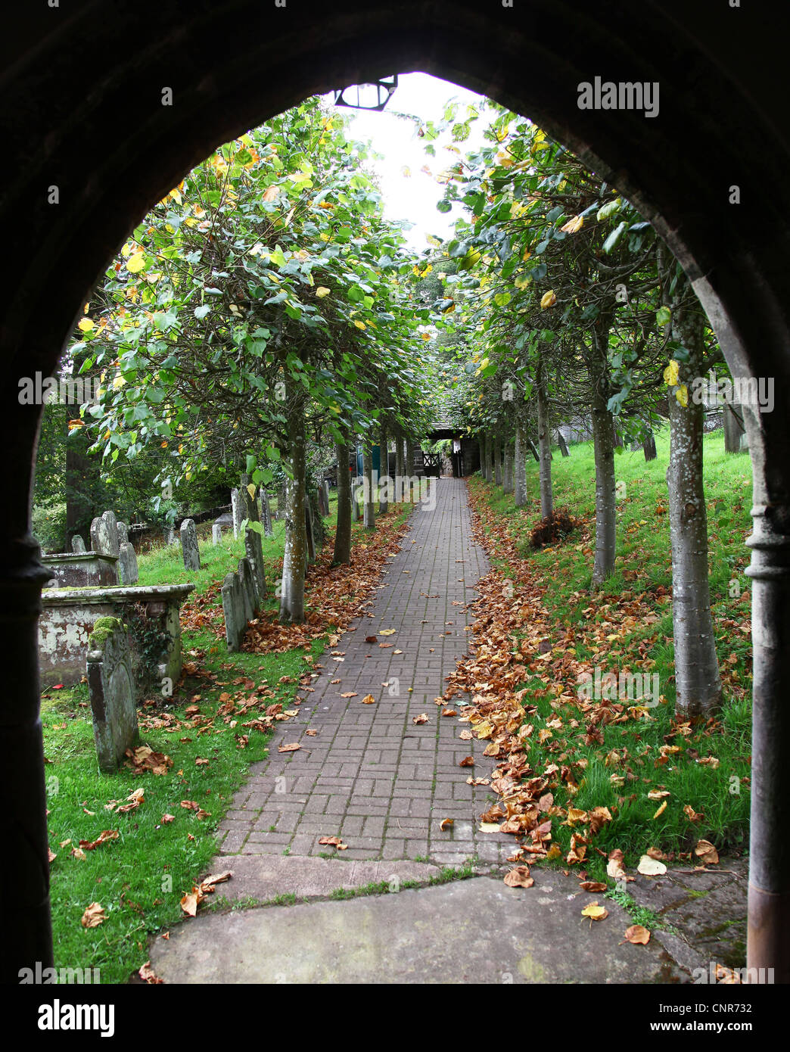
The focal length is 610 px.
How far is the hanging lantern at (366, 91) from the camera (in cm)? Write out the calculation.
Edge pixels: (334, 102), (396, 89)
Real span ~ 28.9 cm
Apparent span = sqrt((396 - 334)**2 + (102 - 89)**2) = 63 px
Distance = focal length * real span / apparent span = 610 * 28.9 / 63 = 279.8 cm
